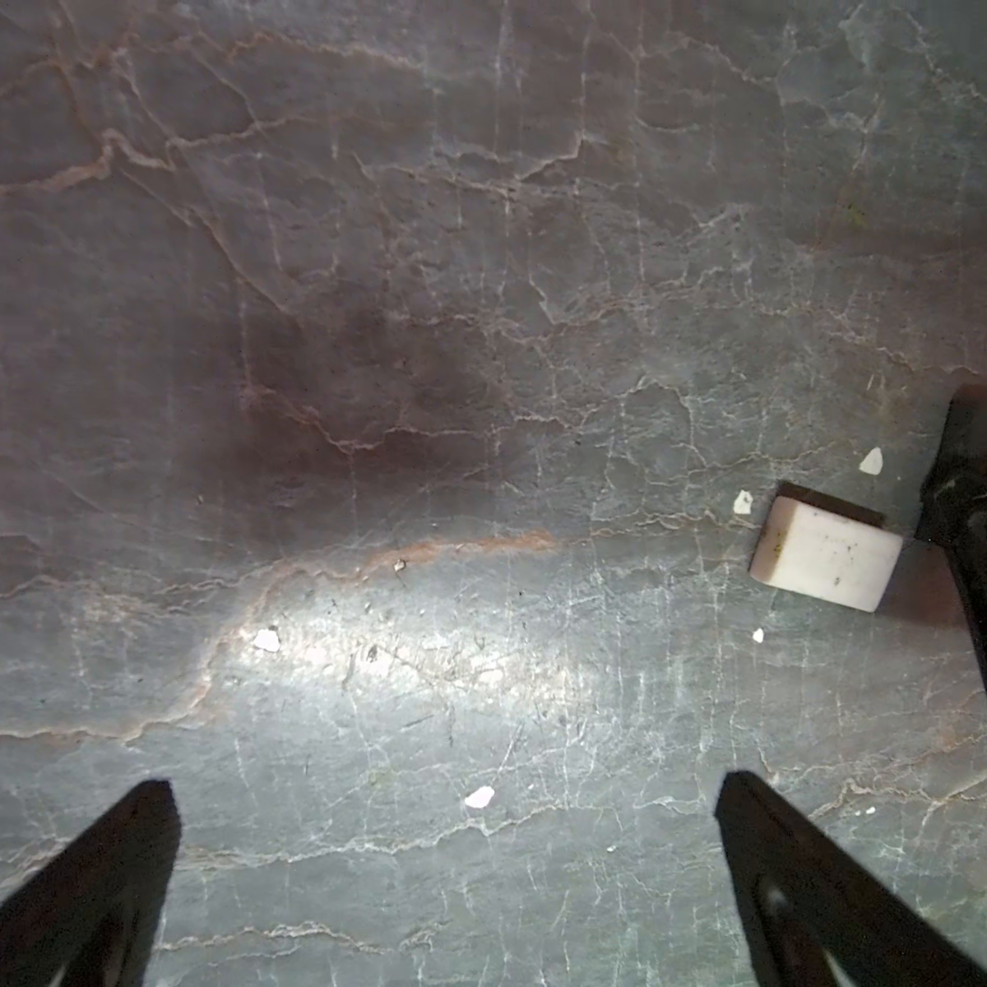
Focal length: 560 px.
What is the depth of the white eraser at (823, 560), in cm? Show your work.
Real size ≈ 2.4 cm
Edges: (812, 595), (839, 516)
Size in the image = √((839 − 812)² + (595 − 516)²) = 83 px
Depth = focal length × real size ÷ size in the image = 560 × 2.4 ÷ 83 = 16.2 cm
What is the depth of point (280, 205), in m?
0.12
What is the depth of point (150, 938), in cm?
8.8
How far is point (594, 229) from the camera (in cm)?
14.3
